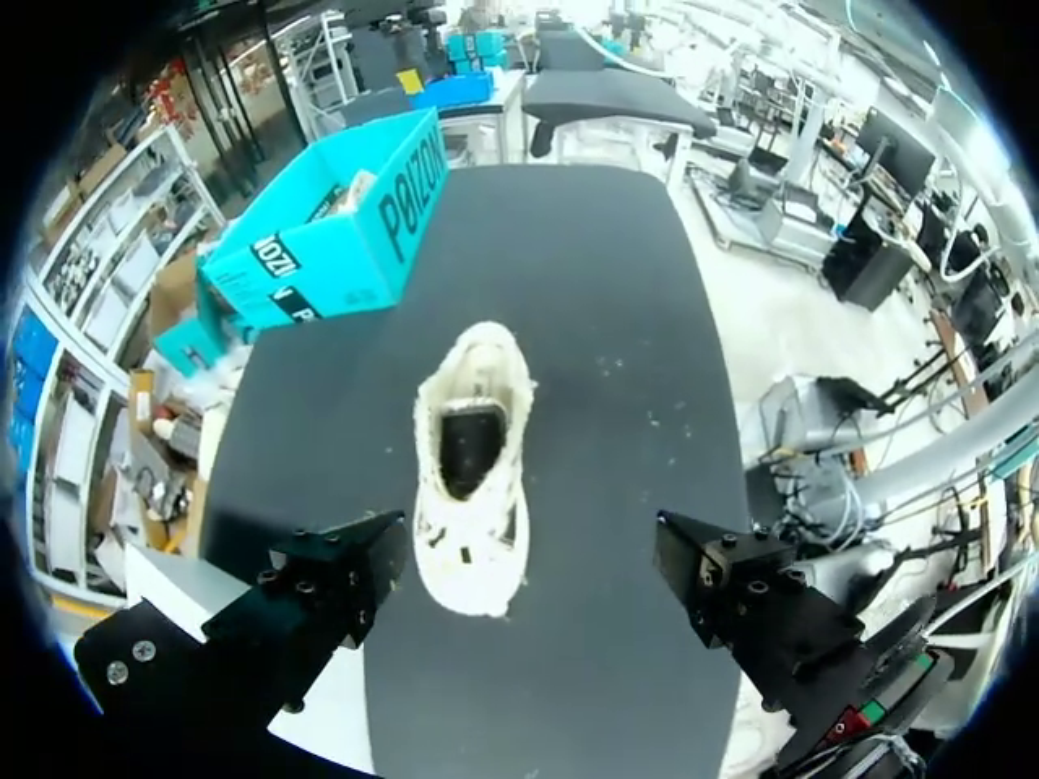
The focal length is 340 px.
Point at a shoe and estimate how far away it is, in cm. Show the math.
Position in the image: (474, 404)
Endpoints: (419, 466), (521, 470)
Apparent span = sqrt((521 - 419)^2 + (470 - 466)^2) = 102 px
True span ≈ 7.6 cm
Distance = focal length * true span / apparent span = 340 * 7.6 / 102 = 25.3 cm
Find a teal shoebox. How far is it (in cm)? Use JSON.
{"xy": [289, 263], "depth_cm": 31.8}
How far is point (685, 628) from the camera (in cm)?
24.7
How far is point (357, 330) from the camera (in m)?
0.41
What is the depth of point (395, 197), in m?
0.37
